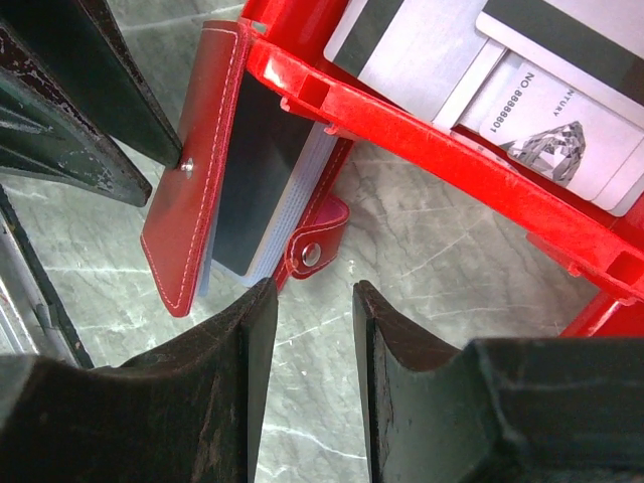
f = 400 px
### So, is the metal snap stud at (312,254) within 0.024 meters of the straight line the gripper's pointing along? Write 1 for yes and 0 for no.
1

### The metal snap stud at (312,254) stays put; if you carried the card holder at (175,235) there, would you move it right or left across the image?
right

